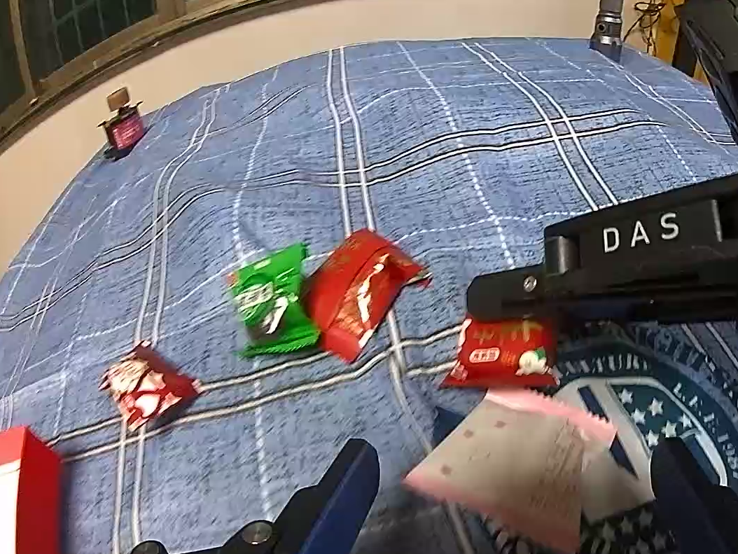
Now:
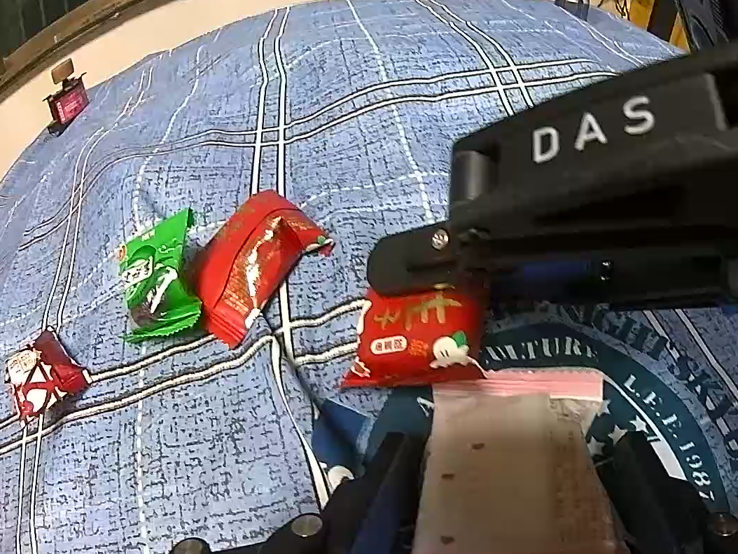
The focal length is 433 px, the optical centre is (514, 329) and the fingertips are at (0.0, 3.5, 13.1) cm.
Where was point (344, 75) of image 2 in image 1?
[416, 124]
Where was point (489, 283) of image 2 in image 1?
[564, 312]
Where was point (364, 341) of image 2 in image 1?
[463, 352]
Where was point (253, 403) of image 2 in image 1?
[372, 407]
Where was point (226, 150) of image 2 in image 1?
[314, 189]
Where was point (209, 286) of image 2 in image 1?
[322, 310]
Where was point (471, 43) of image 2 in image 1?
[526, 95]
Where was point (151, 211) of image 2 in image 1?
[253, 242]
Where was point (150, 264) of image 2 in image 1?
[268, 290]
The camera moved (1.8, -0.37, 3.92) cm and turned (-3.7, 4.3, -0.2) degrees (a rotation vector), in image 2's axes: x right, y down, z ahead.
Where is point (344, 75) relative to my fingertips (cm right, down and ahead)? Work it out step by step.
In image 1: (416, 124)
Lens distortion: too large to triangulate
Depth ≈ 22.6 cm
Right of the camera ≈ -10.8 cm
Down from the camera ≈ -16.1 cm
From the fingertips = (right, down, depth) - fingertips = (-10.8, -16.1, 22.6) - (0.0, 3.5, 13.1) = (-10.8, -19.6, 9.5) cm
Would the fingertips close on that exact spot? no
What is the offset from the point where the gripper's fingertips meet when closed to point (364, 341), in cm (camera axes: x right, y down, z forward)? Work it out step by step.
In image 1: (463, 352)
Lens distortion: too large to triangulate
Depth ≈ 12.3 cm
Right of the camera ≈ -4.4 cm
Down from the camera ≈ 0.4 cm
From the fingertips = (right, down, depth) - fingertips = (-4.4, 0.4, 12.3) - (0.0, 3.5, 13.1) = (-4.4, -3.1, -0.8) cm
Would the fingertips close on that exact spot? no
